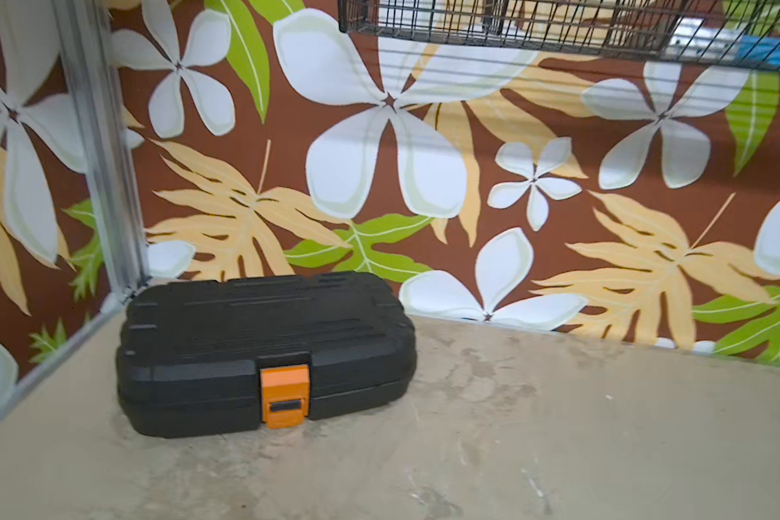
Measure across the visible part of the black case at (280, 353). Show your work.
Actual size ≈ 22.4 cm
Edges: (116, 363), (414, 345)
Size in the image = √((414 − 116)² + (363 − 345)²) = 299 px
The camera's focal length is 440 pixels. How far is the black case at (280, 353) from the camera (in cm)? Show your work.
Depth = focal length × actual size / size in the image = 440 × 22.4 / 299 = 33.0 cm
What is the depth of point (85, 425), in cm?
34.4
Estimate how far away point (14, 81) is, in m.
0.386
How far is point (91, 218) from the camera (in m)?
0.504
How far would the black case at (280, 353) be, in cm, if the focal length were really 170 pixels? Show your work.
Depth = focal length × actual size / size in the image = 170 × 22.4 / 299 = 12.7 cm
